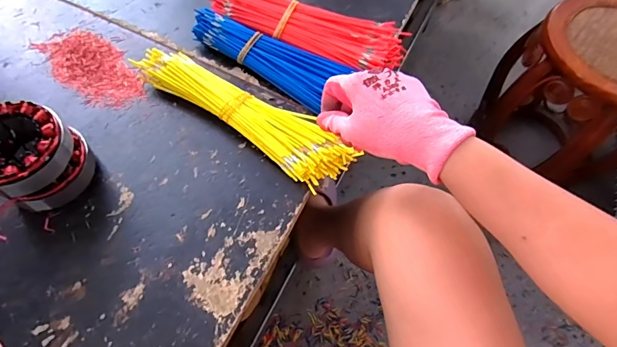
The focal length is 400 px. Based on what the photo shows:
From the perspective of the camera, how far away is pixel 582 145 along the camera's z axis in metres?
0.886

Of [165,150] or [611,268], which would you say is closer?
[611,268]

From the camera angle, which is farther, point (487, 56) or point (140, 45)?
point (487, 56)

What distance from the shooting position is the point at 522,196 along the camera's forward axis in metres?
0.291

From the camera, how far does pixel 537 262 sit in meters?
0.300

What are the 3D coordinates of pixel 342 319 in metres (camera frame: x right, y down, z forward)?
(0.075, 0.330, 0.889)

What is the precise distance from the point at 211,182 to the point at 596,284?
0.335m

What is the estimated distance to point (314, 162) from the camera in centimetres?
41.7

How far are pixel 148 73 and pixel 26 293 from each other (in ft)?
0.832

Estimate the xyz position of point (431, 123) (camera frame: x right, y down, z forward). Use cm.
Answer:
(9.4, -3.8, 31.3)

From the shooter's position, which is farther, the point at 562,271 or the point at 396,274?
the point at 396,274

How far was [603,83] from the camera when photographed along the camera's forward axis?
79.2 cm

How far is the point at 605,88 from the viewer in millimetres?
793

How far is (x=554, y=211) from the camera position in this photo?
0.932 feet

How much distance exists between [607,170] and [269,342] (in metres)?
0.939

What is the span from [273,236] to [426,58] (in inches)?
41.72

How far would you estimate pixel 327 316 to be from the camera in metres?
0.893

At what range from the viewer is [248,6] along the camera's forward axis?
0.507m

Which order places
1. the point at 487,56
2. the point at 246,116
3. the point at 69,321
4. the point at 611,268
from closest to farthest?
the point at 611,268
the point at 69,321
the point at 246,116
the point at 487,56

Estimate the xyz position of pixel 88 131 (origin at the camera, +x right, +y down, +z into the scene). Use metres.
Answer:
(-0.246, -0.046, 0.434)

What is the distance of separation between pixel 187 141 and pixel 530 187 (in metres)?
0.331

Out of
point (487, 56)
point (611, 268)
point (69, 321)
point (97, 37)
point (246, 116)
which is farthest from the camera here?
point (487, 56)

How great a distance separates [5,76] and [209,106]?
10.17 inches
